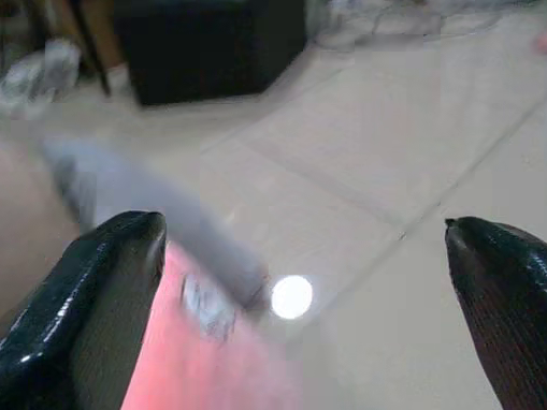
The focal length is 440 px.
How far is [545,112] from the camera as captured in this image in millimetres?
1095

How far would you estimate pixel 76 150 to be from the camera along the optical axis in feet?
1.84

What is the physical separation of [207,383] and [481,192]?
2.437ft

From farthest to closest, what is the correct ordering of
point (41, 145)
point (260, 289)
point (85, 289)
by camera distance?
point (260, 289) > point (41, 145) > point (85, 289)

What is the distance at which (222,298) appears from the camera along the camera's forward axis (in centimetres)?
48.0

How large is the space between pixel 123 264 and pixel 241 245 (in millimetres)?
802

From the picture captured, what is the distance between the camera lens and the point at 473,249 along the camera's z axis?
90 millimetres

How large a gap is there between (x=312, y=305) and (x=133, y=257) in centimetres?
71.6

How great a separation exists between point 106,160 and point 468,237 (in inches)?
20.80

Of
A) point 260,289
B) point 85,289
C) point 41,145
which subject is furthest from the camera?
point 260,289

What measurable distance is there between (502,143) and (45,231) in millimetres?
972

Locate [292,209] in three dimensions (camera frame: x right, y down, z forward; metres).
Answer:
(0.041, 0.011, 0.928)

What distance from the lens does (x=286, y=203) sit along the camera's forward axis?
942mm

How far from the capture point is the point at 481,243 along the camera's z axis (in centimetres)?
8.7

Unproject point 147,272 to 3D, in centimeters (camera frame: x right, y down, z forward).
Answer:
(-2.6, 1.4, 9.2)

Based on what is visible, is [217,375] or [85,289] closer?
[85,289]

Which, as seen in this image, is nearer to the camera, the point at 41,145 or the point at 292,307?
the point at 41,145

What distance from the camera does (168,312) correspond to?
0.40 m

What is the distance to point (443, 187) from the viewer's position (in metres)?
0.94

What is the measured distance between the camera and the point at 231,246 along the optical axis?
0.72m

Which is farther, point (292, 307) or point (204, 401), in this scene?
point (292, 307)

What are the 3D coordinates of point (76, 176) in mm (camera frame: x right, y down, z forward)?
(-239, -35, 532)

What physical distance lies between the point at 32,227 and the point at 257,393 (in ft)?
0.94
